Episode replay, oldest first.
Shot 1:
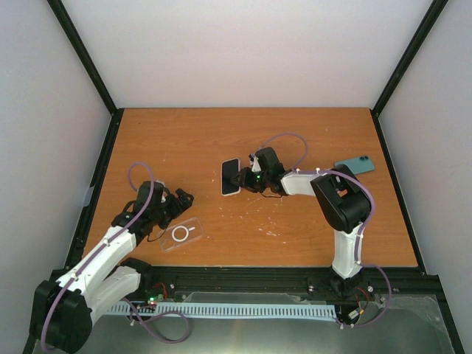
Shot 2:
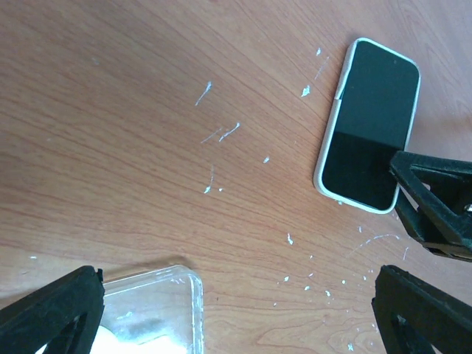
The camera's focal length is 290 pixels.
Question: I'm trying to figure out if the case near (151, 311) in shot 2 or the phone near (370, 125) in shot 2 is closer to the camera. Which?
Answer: the case

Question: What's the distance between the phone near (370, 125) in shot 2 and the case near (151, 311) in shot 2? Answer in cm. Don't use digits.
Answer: twenty-three centimetres

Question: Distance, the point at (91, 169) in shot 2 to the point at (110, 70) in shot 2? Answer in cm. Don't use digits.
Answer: five centimetres

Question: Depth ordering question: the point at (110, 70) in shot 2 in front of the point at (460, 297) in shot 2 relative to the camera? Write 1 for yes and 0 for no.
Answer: 1

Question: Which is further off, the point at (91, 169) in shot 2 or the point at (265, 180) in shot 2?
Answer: the point at (265, 180) in shot 2

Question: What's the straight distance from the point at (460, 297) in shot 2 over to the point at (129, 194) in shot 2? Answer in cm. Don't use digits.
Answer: sixty-three centimetres

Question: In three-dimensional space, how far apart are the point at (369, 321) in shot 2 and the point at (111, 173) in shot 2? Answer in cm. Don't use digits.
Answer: thirty-two centimetres

